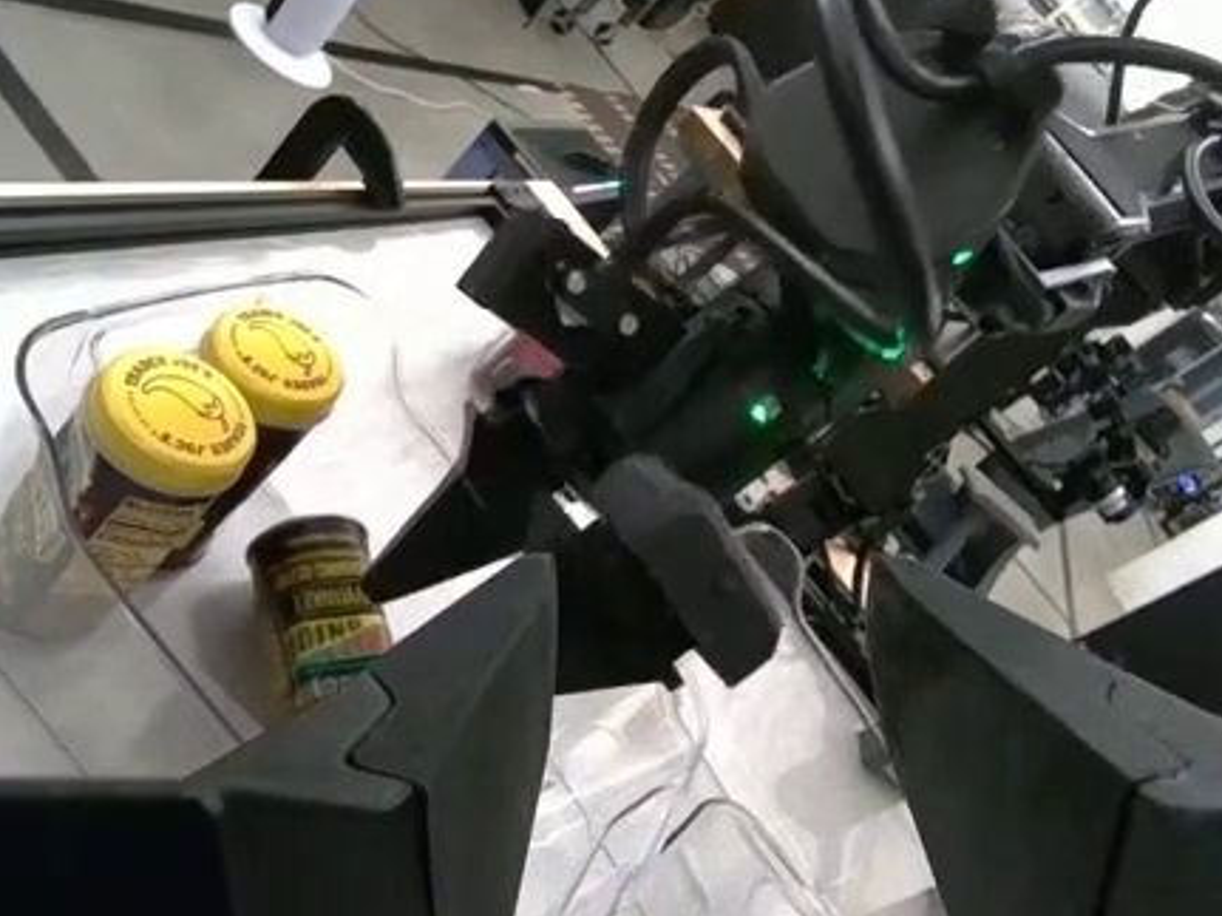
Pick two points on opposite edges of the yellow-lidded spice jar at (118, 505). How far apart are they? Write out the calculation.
Actual span ~ 4.5 cm
Edge pixels: (57, 459), (175, 548)
Apparent span = sqrt((175 - 57)**2 + (548 - 459)**2) = 148 px
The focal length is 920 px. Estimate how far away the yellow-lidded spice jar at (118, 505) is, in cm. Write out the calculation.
Depth = focal length * actual span / apparent span = 920 * 4.5 / 148 = 28.0 cm
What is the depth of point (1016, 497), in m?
1.770
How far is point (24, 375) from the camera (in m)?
0.367
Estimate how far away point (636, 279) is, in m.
0.257
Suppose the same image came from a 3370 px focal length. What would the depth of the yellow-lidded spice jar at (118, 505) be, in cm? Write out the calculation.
Depth = focal length * actual span / apparent span = 3370 * 4.5 / 148 = 102.5 cm
